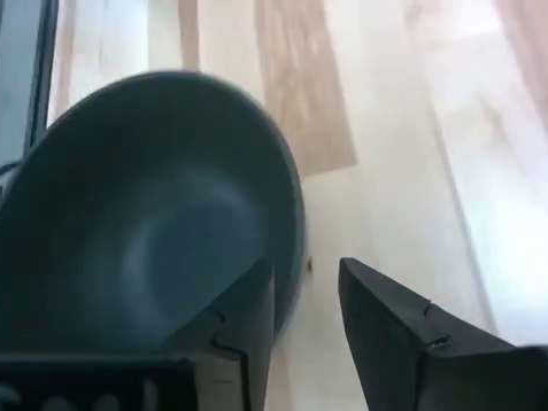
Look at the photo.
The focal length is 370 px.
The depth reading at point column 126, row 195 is 0.204 meters.
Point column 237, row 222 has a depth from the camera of 0.197 meters.
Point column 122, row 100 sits 0.182 meters from the camera.
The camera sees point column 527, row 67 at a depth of 0.184 meters.
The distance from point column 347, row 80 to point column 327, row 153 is 0.046 meters.
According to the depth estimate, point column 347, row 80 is 0.216 meters from the camera.
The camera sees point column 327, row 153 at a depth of 0.207 meters.
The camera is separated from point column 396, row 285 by 0.086 meters.
